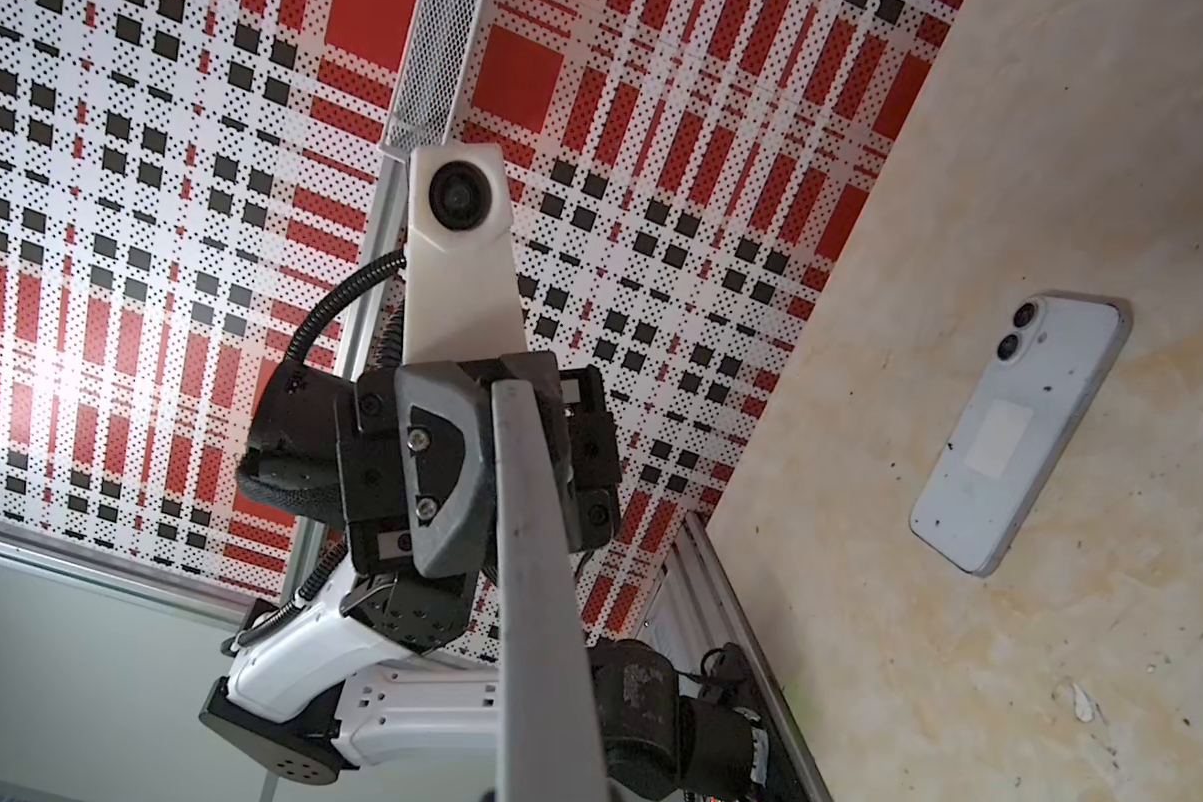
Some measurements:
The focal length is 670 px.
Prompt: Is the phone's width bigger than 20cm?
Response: no

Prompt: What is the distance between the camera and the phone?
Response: 36.0cm

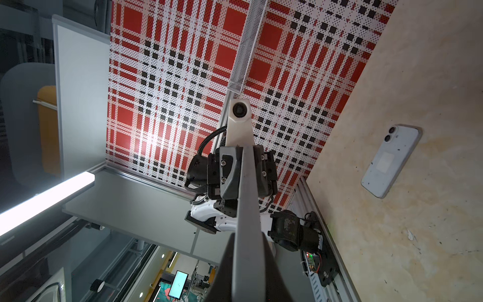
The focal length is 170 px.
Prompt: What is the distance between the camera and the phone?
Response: 34.5cm

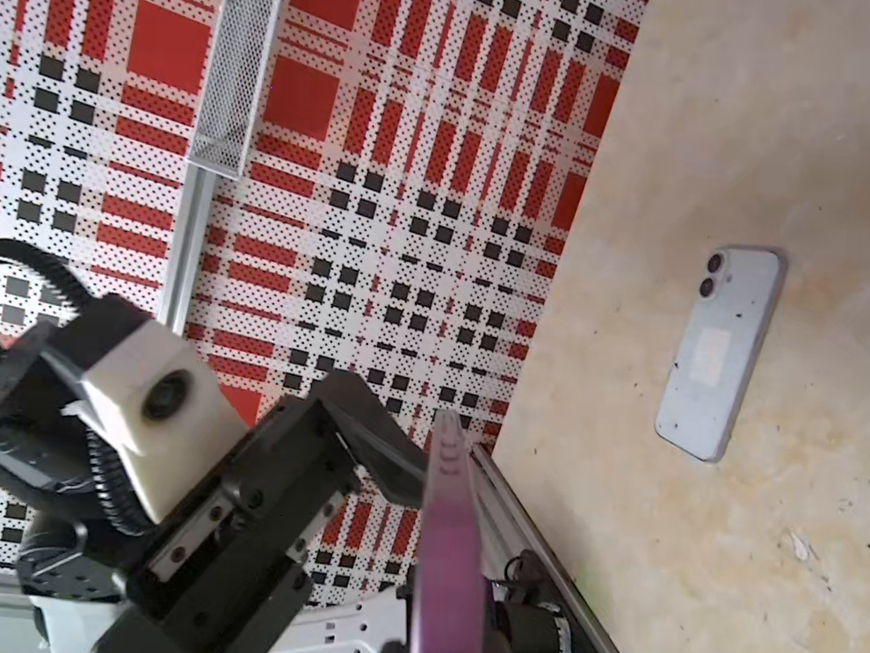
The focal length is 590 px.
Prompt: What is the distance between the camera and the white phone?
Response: 42.8cm

